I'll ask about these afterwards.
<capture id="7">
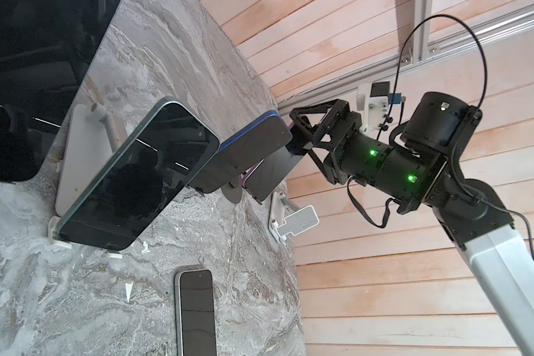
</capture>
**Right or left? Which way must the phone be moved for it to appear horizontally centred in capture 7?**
right

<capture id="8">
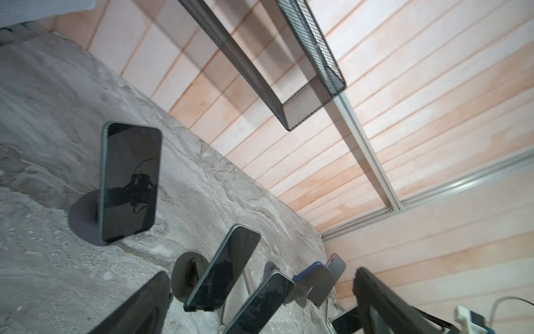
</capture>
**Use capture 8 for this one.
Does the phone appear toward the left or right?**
left

